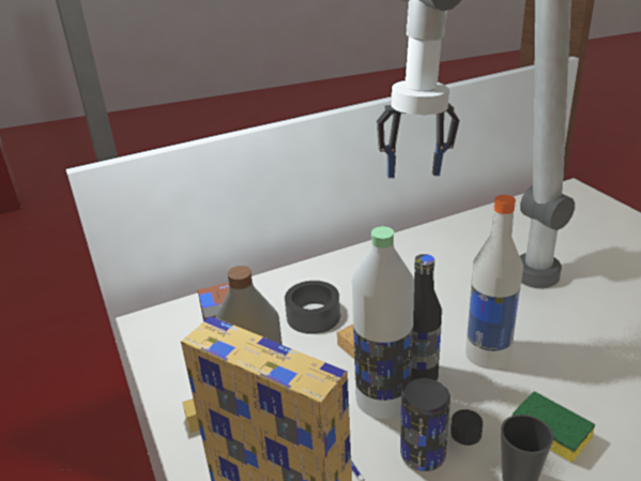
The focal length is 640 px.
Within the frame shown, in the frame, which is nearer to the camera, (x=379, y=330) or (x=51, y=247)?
(x=379, y=330)

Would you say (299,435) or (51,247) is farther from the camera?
(51,247)

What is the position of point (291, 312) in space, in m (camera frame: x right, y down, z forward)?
(-0.053, 0.131, 1.165)

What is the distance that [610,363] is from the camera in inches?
42.10

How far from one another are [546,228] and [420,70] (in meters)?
0.480

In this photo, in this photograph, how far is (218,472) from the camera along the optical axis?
33.31 inches

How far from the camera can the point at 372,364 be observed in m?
0.939

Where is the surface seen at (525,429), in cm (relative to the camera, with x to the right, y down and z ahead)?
(27.9, 25.6, 87.3)

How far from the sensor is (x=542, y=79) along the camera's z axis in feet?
3.400

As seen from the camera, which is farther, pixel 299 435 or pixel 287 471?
pixel 287 471

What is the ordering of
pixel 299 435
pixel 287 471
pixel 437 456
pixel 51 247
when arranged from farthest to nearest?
pixel 51 247, pixel 437 456, pixel 287 471, pixel 299 435

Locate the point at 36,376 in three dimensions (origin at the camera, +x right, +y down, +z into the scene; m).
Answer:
(-0.896, 0.429, 2.013)

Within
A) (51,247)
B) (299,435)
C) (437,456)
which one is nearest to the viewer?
(299,435)

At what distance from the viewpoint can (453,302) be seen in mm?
1230

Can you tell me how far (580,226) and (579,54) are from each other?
105.4 centimetres

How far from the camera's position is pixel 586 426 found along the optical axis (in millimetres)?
923

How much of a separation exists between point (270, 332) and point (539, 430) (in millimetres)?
385

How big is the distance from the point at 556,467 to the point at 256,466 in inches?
16.89

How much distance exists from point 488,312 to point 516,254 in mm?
104

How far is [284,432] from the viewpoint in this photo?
711 millimetres

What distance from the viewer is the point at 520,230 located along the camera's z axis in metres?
1.437

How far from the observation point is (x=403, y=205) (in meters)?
1.507

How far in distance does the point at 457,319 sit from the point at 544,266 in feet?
0.695
